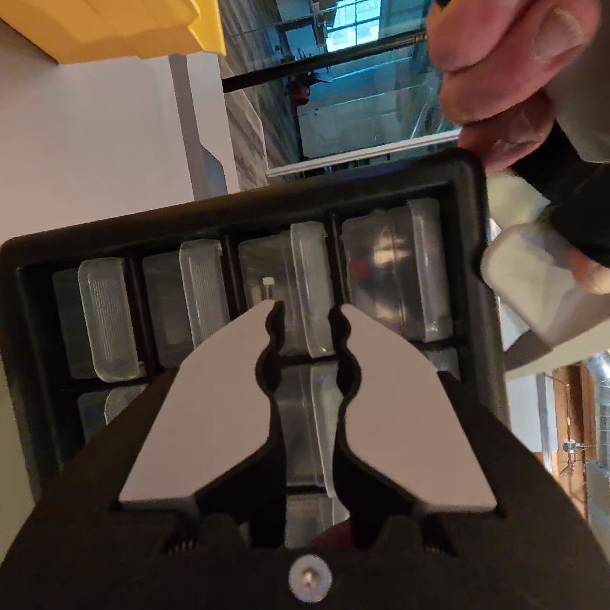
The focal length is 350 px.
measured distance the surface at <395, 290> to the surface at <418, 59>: 244.5 inches
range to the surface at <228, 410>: 3.1 inches
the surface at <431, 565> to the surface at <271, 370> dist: 2.4 inches
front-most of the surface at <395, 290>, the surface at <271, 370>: the surface at <271, 370>
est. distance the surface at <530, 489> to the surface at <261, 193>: 5.0 inches
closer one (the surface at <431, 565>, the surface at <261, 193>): the surface at <431, 565>
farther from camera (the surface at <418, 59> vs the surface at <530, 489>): the surface at <418, 59>
